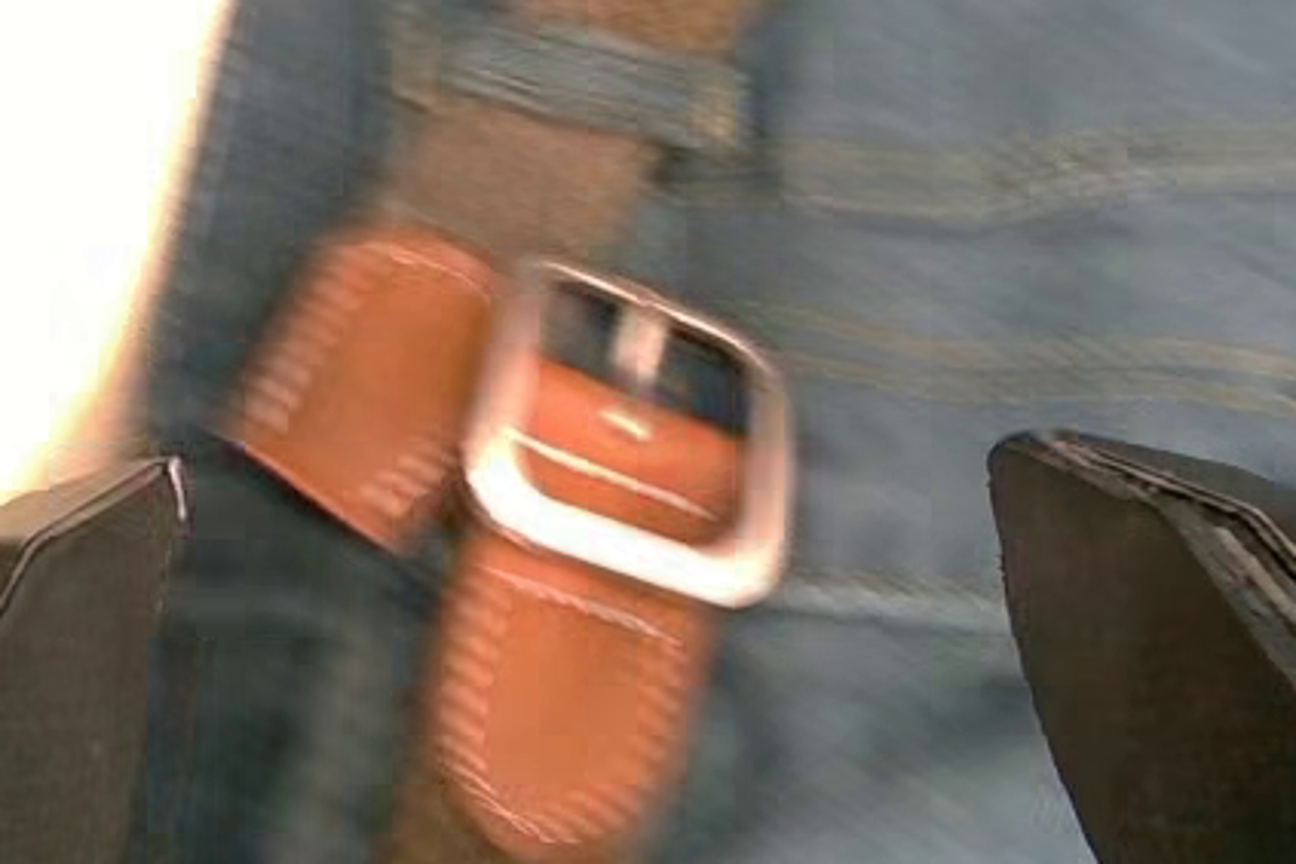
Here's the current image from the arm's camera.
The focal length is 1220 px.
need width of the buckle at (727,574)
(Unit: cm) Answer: That'd be about 4.4 centimeters.
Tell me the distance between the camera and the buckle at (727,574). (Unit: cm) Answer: Roughly 15.1 centimeters from the viewpoint.
